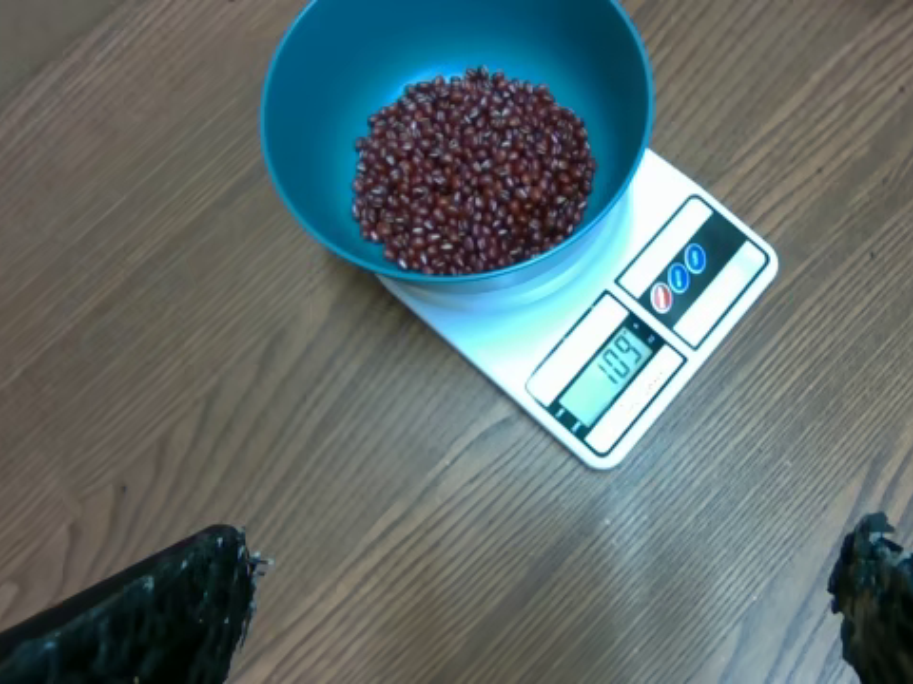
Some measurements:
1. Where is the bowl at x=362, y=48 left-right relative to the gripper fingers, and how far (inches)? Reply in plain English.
Measured left/right from the fingertips, the bowl at x=362, y=48 sits 4in left.
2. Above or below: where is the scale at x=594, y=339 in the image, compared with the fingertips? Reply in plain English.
The scale at x=594, y=339 appears above the fingertips in the image.
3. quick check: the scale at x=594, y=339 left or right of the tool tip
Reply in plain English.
Relative to the gripper, the scale at x=594, y=339 is on the right.
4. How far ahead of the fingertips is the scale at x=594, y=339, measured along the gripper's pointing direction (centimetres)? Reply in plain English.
Measured along the approach axis, the fingertips are short of the scale at x=594, y=339 by 21cm.
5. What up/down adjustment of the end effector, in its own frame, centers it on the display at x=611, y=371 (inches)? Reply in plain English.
In the gripper's frame, the vertical correction needed to align with the display at x=611, y=371 is 3in down.
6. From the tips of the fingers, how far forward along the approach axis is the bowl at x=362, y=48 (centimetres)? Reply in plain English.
The fingertips would draw even with the bowl at x=362, y=48 after a forward move of 26cm.
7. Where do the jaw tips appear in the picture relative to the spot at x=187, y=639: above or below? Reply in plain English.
In the picture, the jaw tips are above the spot at x=187, y=639.
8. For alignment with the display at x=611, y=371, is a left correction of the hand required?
No.
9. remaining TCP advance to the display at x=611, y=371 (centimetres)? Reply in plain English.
Along the tool axis, the display at x=611, y=371 sits beyond the tool tip by 20cm.
